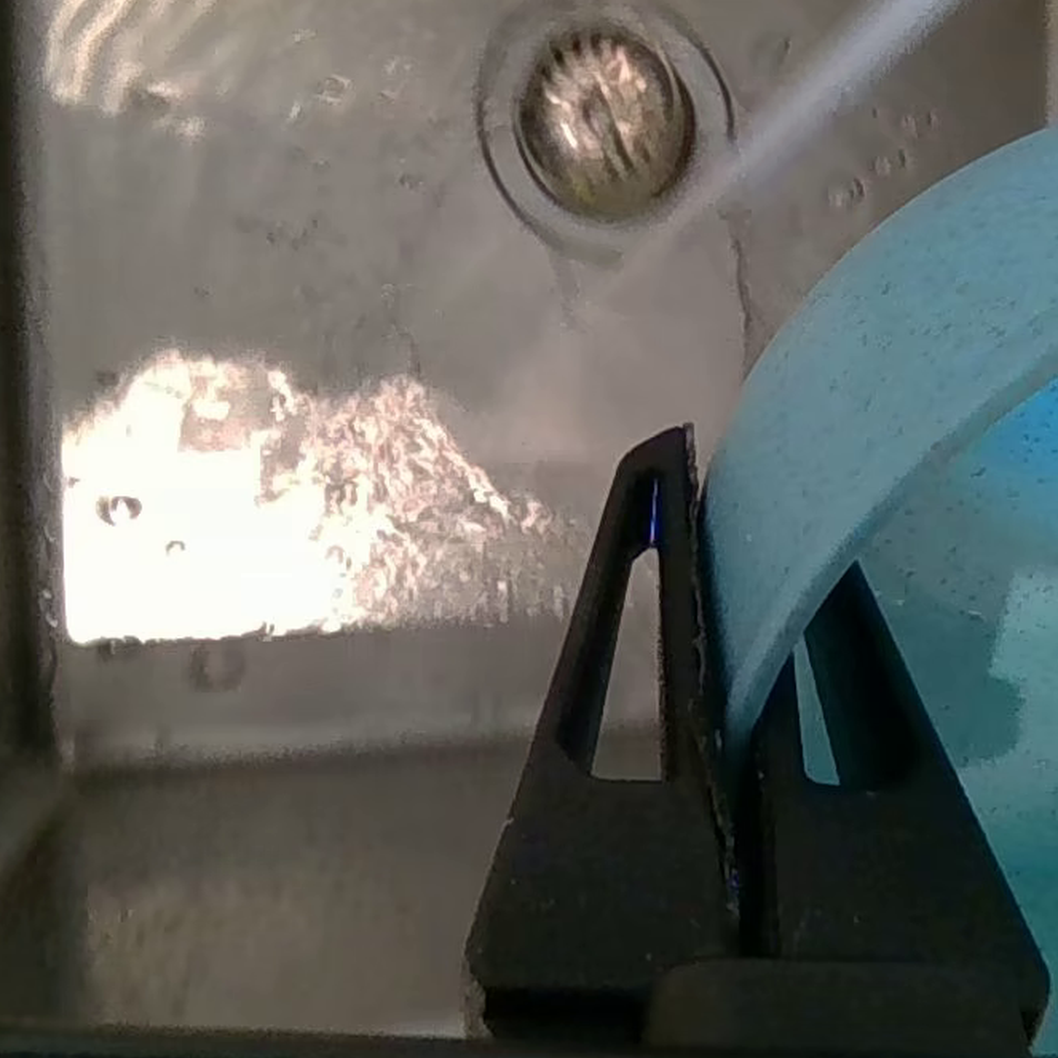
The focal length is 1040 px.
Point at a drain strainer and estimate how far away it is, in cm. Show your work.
Pixel: (602, 91)
Edge pixels: (502, 23), (673, 194)
Apparent size = sqrt((673 - 502)^2 + (194 - 23)^2) = 242 px
Real size ≈ 9.4 cm
Depth = focal length * real size / apparent size = 1040 * 9.4 / 242 = 40.4 cm
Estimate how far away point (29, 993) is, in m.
0.26
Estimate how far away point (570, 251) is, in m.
0.42
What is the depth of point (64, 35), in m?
0.35
